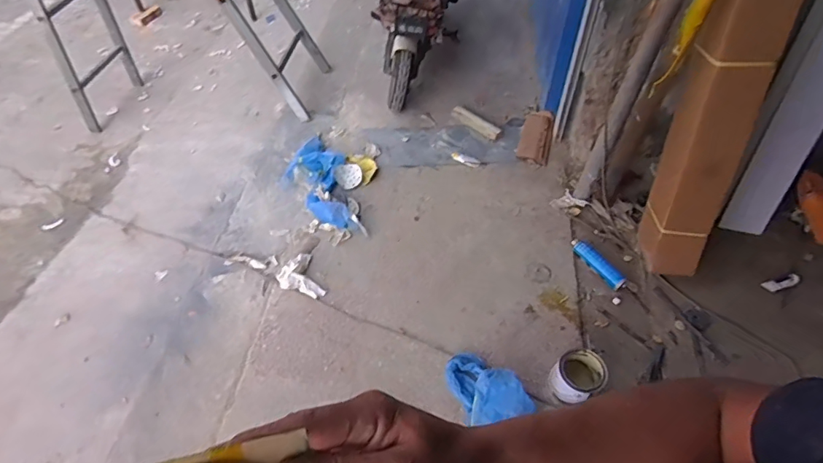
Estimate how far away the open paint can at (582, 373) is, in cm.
156.1
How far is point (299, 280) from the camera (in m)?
1.825
